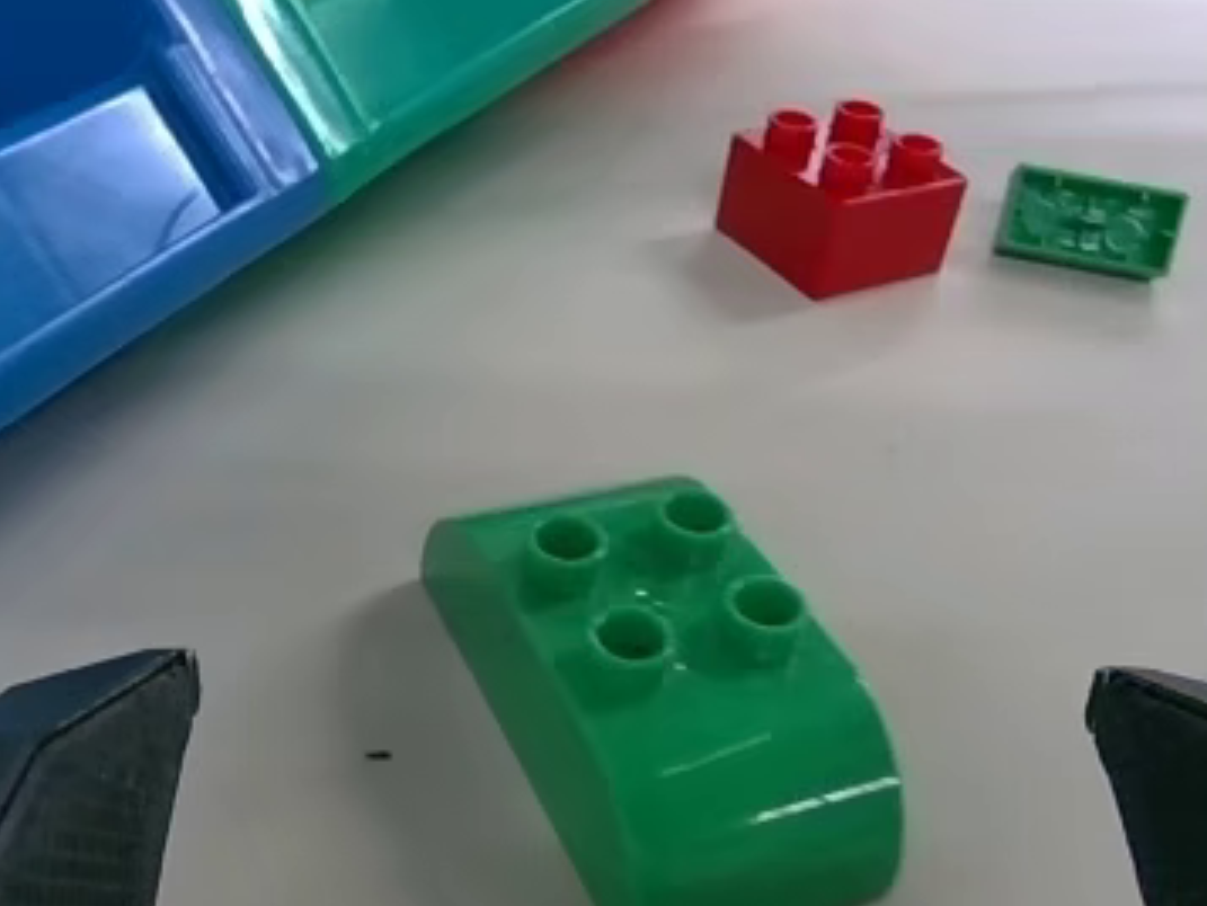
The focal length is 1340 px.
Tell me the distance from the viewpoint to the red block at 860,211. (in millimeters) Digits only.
220
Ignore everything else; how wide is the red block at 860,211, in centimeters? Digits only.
4.1
